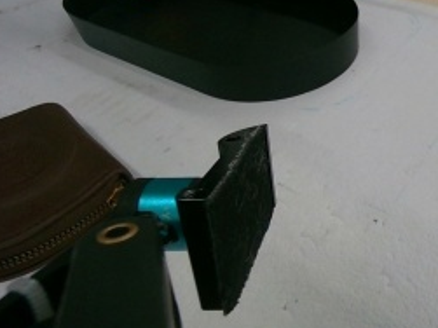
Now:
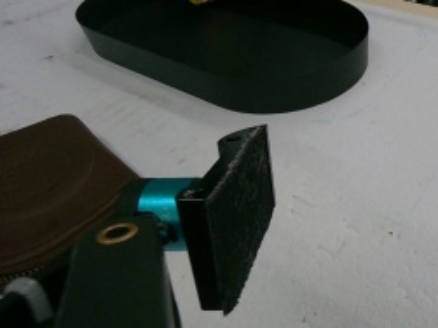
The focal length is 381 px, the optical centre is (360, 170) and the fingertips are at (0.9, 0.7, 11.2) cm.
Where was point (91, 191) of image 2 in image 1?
[73, 179]
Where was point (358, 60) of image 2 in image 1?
[348, 46]
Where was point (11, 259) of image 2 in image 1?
out of view
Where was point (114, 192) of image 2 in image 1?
[97, 179]
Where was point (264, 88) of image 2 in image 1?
[250, 75]
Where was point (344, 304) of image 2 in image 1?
[326, 291]
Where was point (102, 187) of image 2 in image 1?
[84, 175]
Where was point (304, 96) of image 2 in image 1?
[292, 84]
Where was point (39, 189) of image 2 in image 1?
[21, 177]
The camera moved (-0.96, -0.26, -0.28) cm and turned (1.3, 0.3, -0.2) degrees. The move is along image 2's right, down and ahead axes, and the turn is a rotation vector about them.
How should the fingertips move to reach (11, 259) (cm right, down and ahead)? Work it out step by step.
Match in image 1: out of view, so can't triangulate
Depth: about 16.9 cm
Right of the camera: about -15.7 cm
Down from the camera: about 4.0 cm
From the fingertips = (right, down, depth) - fingertips = (-15.7, 4.0, 16.9) - (0.9, 0.7, 11.2) = (-16.6, 3.3, 5.7) cm
Between the fingers? no
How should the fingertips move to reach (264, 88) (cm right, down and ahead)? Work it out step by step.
Match in image 1: (250, 75)
Lens distortion: small
Without the rotation = (250, 75) rotated by (-1.3, -0.3, 0.2) degrees = (249, 84)
Shift in x = 249 - 264 = -15 px
Pixels from centre = 249 - 360 = -111 px
Depth = (focal length * move right - pixels from centre * move ahead) / shift = (381 * (-0.96) - (-111) * (-0.28)) / (-15) = (-365.76 - 31.08) / (-15) = -396.84 / (-15) = 26.5 cm
Right of the camera = (x - centre x) * depth / focal length = (264 - 360) * 26.5 / 381 = -6.7 cm
Down from the camera = (y - centre y) * depth / focal length = (88 - 170) * 26.5 / 381 = -5.7 cm
From the fingertips = (right, down, depth) - fingertips = (-6.7, -5.7, 26.5) - (0.9, 0.7, 11.2) = (-7.6, -6.4, 15.3) cm
Between the fingers? no
